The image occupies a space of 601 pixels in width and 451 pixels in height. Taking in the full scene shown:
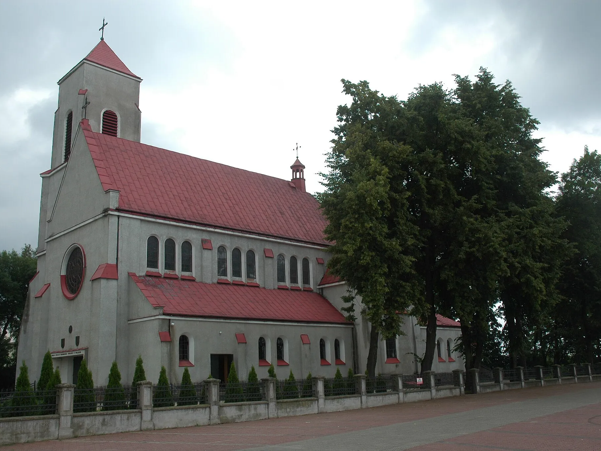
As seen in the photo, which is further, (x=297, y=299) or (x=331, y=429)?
(x=297, y=299)

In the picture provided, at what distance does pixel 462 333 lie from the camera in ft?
100

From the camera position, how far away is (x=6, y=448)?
46.8 feet

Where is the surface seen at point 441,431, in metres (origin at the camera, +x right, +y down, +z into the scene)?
(3.55, 5.17, 14.46)

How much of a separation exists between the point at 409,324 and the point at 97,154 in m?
19.8

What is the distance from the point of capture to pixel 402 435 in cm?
1390

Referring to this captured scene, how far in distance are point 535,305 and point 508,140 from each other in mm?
8623

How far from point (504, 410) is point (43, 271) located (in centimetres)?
2484

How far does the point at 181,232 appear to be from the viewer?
29551 millimetres

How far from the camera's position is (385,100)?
28797 mm

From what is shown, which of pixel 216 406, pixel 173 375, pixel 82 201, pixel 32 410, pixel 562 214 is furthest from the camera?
pixel 562 214

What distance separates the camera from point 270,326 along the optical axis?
28683mm

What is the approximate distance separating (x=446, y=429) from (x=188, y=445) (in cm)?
651

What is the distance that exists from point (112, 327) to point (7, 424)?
1081cm

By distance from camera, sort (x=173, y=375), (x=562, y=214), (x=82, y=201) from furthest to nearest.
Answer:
(x=562, y=214) > (x=82, y=201) > (x=173, y=375)

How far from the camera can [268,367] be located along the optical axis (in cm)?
2784

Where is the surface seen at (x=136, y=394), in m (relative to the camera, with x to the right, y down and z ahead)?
(-5.18, 5.33, 18.32)

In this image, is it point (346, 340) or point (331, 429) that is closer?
point (331, 429)

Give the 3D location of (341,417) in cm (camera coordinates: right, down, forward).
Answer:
(142, 669, 2017)

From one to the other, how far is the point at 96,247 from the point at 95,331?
13.8 feet

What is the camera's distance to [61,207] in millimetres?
30904

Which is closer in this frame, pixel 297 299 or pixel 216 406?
pixel 216 406

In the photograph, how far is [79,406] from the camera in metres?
16.9
